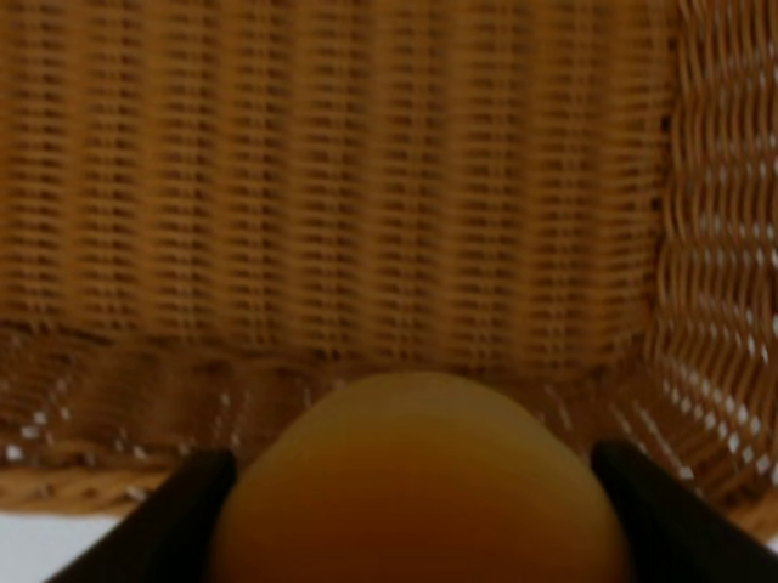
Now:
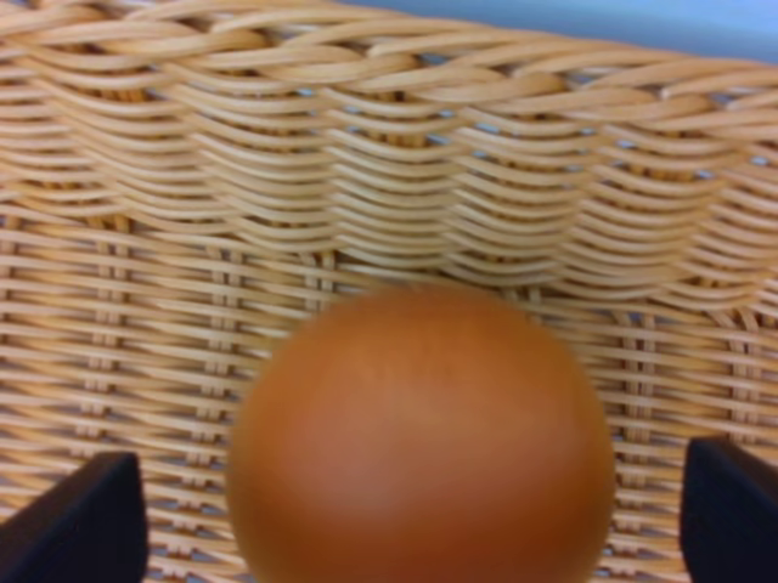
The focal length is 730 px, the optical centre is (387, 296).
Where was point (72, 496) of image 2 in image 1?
on the gripper
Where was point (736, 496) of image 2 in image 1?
on the gripper
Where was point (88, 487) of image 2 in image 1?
on the gripper
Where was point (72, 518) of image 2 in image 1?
on the gripper
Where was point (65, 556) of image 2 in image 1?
on the gripper
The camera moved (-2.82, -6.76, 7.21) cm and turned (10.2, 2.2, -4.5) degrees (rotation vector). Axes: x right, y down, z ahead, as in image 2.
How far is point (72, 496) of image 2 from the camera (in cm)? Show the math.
Same point in image 1: it moves with the camera, so can't triangulate
Depth ≈ 10.0 cm
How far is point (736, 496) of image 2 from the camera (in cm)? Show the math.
Same point in image 1: it moves with the camera, so can't triangulate
Depth ≈ 10.1 cm
